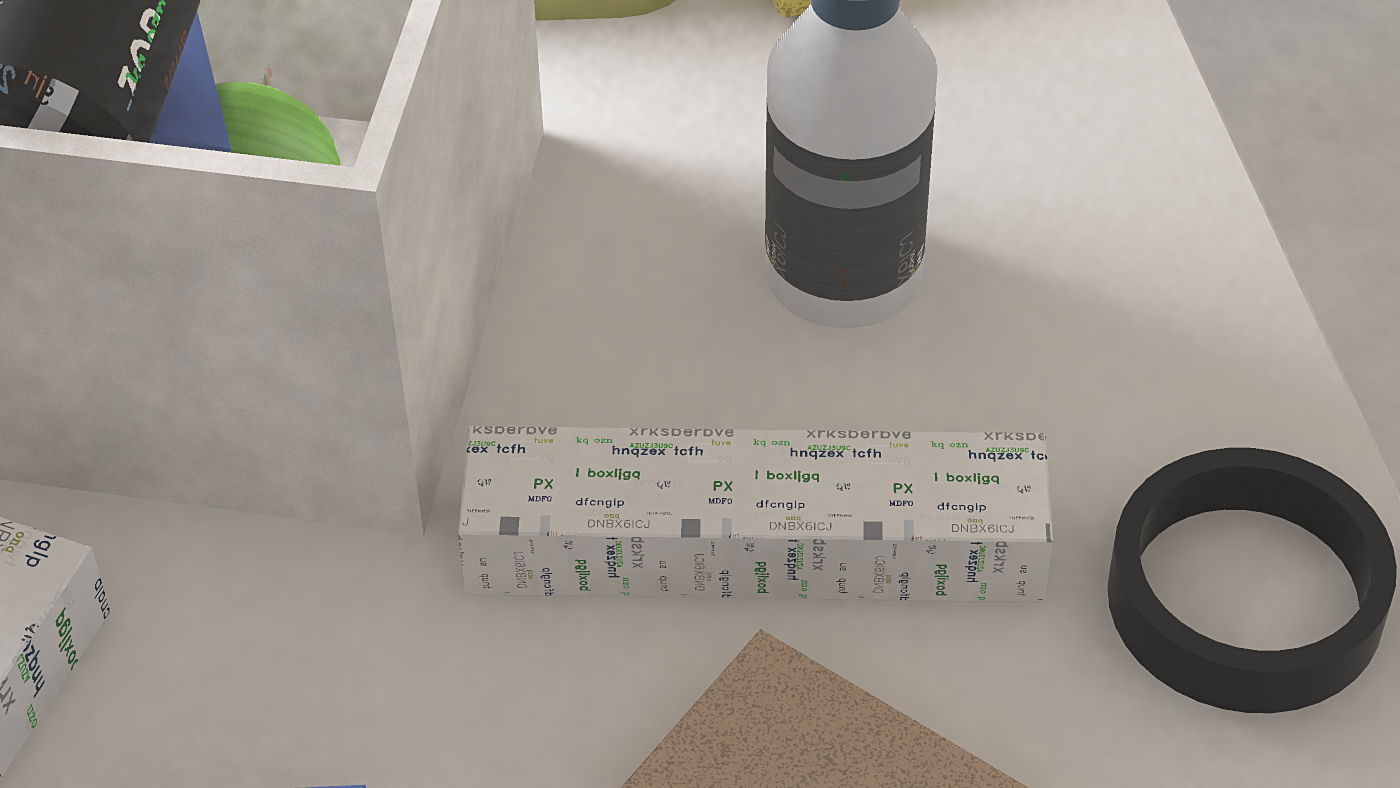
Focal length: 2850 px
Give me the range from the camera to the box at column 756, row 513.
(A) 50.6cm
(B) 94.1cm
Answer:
B
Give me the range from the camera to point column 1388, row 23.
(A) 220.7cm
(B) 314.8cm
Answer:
A
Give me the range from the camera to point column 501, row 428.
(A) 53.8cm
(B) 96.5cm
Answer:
B
